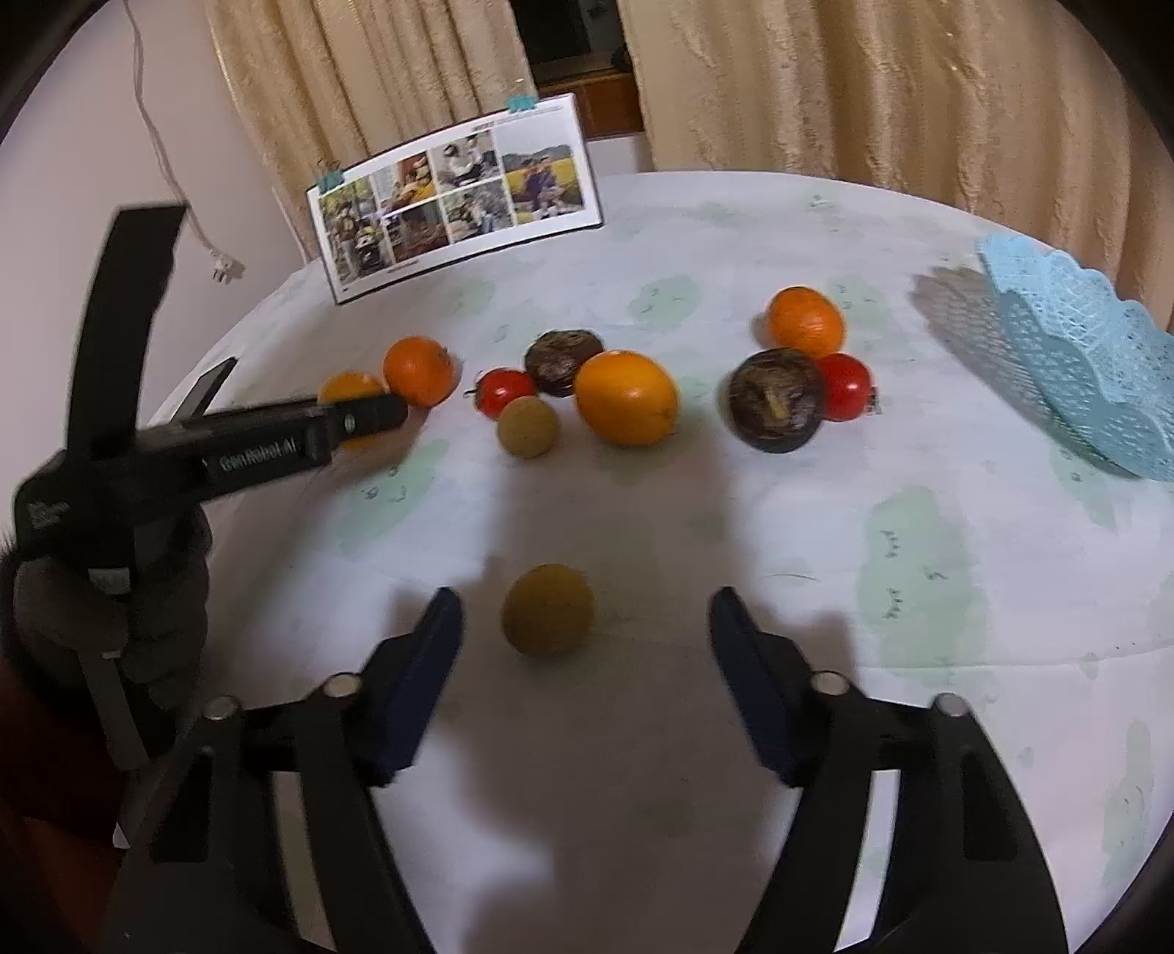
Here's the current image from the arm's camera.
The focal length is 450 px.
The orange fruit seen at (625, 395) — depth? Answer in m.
About 0.16 m
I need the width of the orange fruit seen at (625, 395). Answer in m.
About 0.04 m
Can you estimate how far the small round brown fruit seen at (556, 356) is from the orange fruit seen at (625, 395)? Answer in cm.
About 6 cm
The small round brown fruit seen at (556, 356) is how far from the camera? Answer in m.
About 0.20 m
